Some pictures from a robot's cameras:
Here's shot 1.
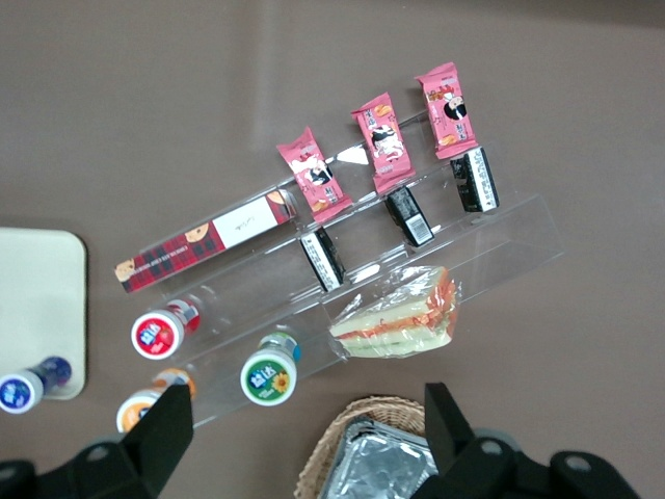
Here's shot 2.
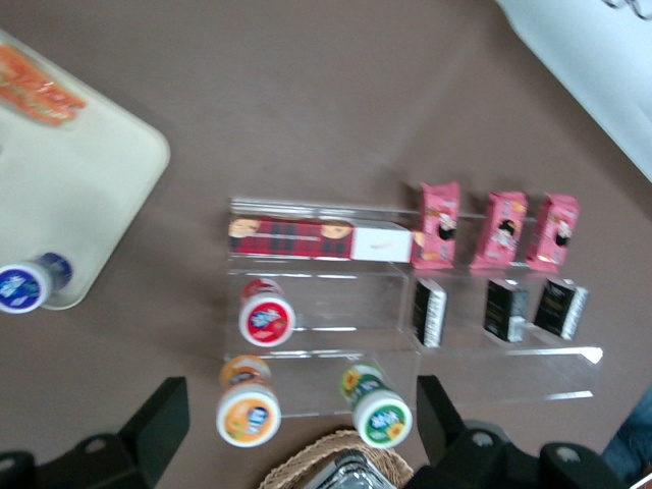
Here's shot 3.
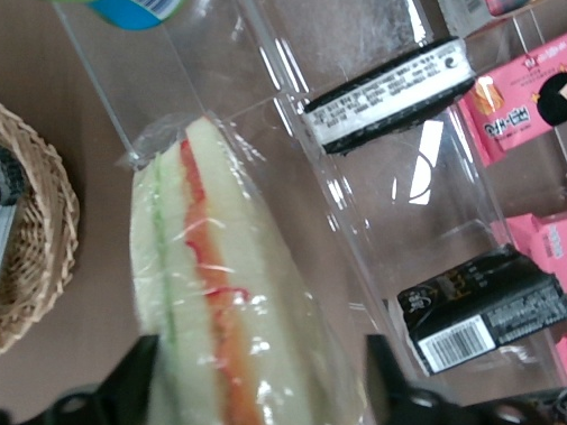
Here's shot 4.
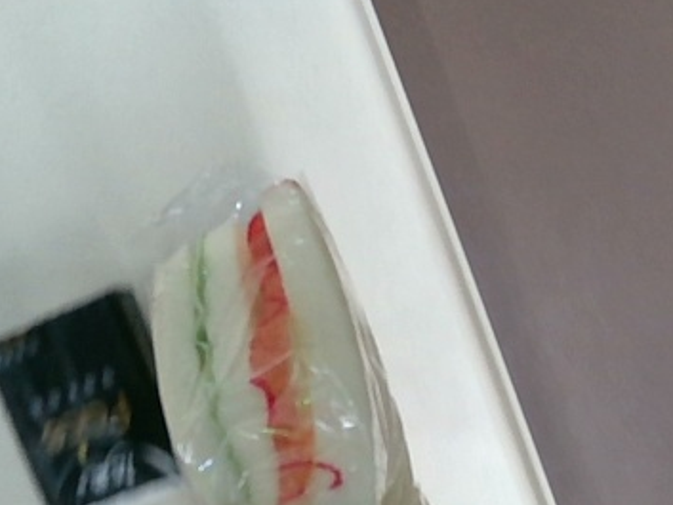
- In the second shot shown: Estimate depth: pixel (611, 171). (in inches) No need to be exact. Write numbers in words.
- Twenty-seven inches.
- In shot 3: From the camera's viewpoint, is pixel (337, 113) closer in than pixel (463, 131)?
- Yes.
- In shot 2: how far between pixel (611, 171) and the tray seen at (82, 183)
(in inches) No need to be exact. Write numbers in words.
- Thirty-three inches.
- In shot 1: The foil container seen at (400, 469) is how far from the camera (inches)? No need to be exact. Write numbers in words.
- Twenty-three inches.
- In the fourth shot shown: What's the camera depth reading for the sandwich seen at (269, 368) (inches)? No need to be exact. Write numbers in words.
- Five inches.
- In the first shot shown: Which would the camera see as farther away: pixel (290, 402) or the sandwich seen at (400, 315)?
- Pixel (290, 402).
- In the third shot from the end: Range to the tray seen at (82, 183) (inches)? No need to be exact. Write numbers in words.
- Nineteen inches.
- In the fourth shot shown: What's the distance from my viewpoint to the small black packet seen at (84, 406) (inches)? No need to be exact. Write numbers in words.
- Ten inches.
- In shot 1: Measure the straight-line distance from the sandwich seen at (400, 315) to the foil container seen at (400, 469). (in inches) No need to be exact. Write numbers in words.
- Thirteen inches.
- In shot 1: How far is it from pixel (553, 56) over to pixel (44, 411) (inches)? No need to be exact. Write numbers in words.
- Thirty-nine inches.
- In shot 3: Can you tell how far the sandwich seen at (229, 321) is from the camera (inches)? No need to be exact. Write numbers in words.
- Five inches.
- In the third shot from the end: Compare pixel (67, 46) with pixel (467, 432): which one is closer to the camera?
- Pixel (467, 432).
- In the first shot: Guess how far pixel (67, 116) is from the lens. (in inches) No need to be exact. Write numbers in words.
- Twenty-four inches.
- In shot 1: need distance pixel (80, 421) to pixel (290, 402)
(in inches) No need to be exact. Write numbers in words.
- Fourteen inches.
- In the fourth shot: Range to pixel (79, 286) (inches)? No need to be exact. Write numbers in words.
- Eleven inches.
